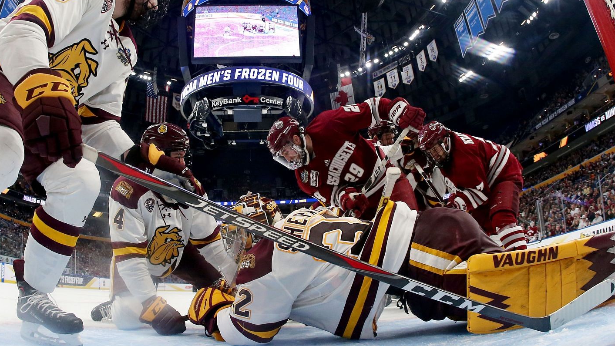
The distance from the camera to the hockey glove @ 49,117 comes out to 4.6ft.
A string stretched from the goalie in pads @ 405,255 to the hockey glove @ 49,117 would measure 4.3ft.
